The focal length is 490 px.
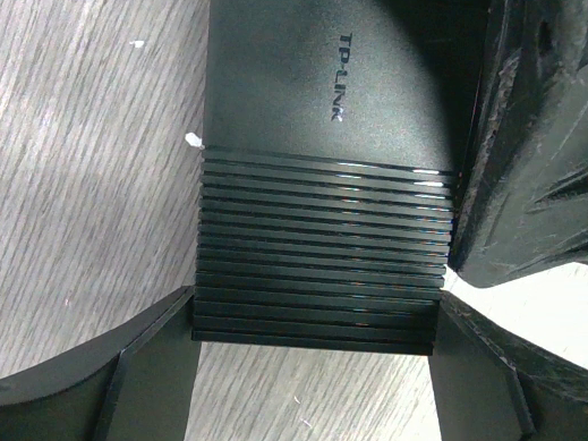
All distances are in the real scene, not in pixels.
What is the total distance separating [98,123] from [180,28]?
3.5 cm

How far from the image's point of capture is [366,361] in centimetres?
16.6

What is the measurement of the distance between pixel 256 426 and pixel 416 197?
97 mm

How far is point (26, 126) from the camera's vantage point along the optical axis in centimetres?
13.7

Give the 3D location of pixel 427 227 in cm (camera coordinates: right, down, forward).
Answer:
(3.4, 0.2, 12.4)

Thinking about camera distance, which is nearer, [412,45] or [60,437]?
[60,437]

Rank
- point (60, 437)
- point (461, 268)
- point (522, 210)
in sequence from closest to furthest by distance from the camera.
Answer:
point (60, 437)
point (522, 210)
point (461, 268)

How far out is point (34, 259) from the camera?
144 millimetres

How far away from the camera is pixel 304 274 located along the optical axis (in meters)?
0.125

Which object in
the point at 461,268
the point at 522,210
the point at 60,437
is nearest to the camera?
the point at 60,437

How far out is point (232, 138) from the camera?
0.118m

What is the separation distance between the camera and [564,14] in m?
0.062

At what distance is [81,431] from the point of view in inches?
2.94

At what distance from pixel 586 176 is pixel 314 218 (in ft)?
0.201

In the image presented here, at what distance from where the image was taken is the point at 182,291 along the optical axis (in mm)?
139

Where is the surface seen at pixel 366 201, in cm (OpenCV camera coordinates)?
(1.8, -0.5, 12.2)

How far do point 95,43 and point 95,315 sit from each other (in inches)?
3.07

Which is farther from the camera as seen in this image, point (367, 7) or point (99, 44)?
point (99, 44)

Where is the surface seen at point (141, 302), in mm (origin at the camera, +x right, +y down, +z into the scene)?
(-46, 25, 151)

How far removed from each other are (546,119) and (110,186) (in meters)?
0.114

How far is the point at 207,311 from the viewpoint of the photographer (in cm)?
12.6

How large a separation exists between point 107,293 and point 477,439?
0.360 feet

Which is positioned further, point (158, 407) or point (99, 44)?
point (99, 44)
